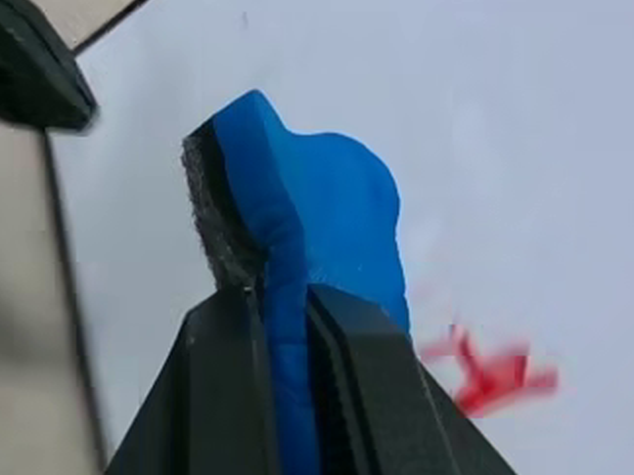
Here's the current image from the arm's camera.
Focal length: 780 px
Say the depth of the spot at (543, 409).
Close to 170 mm.
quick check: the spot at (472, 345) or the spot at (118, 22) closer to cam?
The spot at (472, 345), by the look of it.
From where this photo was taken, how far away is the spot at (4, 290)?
229 mm, roughly.
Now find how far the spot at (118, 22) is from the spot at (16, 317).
The distance is about 107 mm.
